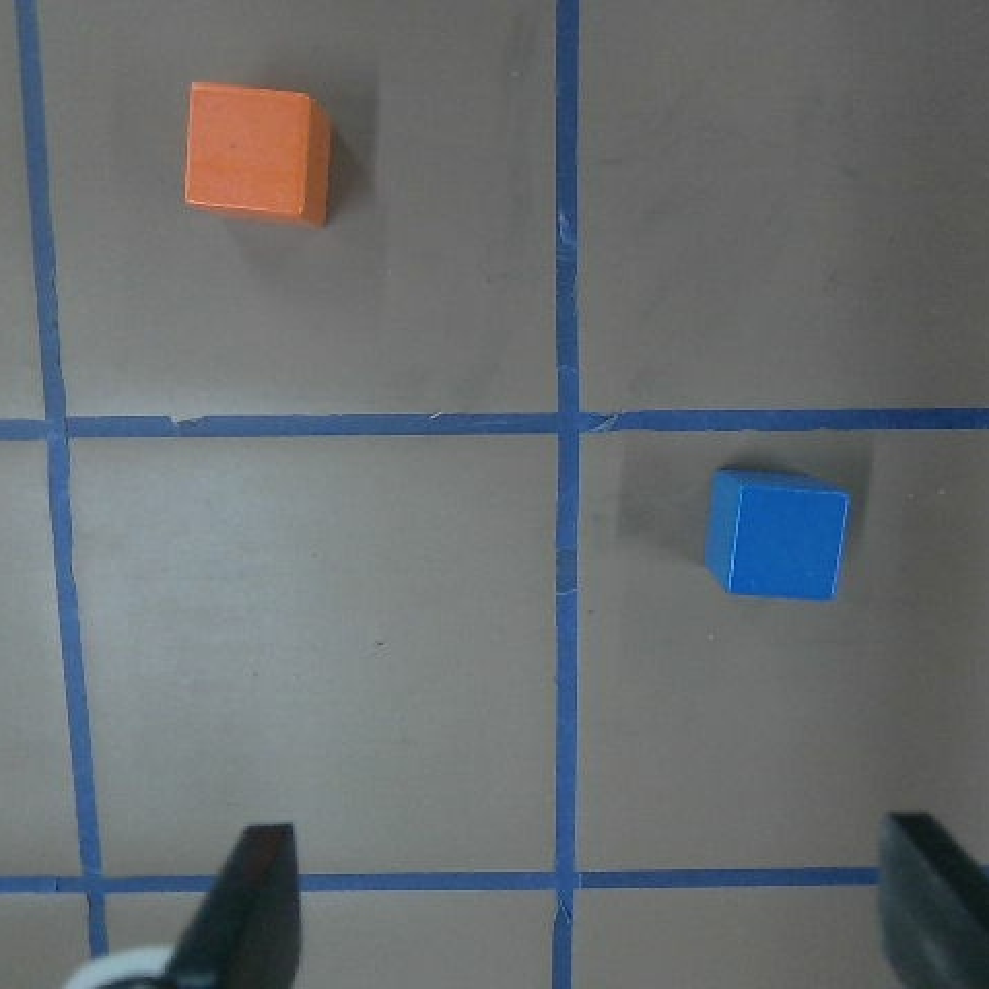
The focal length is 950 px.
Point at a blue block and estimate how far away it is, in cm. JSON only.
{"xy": [775, 524], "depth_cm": 42.1}
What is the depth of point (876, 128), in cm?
43.8
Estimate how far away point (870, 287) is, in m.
0.450
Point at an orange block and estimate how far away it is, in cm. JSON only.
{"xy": [256, 143], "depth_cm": 38.8}
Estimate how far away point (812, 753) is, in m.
0.489
